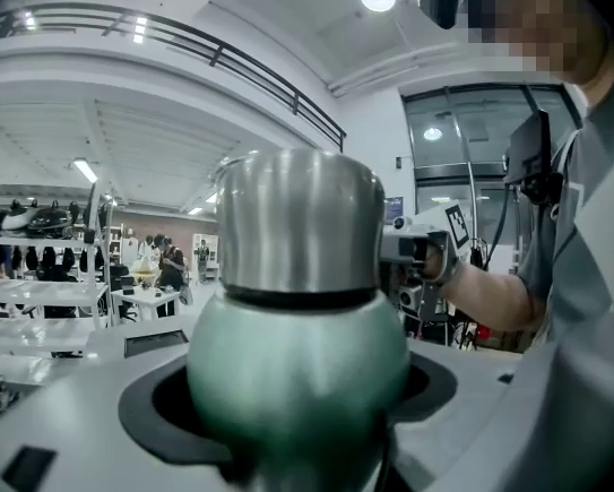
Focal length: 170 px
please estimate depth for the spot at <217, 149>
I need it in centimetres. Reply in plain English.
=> Maybe 219.8 cm.
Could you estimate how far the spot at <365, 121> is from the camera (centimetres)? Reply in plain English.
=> Maybe 301.4 cm.
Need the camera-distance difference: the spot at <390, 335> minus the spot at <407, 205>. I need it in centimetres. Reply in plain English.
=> Around -247.2 cm, I think.
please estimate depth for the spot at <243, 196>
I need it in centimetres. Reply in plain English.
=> Approximately 6.1 cm.
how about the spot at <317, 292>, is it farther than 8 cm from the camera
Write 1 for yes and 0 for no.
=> 0
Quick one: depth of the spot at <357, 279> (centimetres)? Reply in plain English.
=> 6.5 cm.
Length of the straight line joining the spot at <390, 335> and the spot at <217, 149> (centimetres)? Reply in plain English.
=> Close to 293.6 cm.
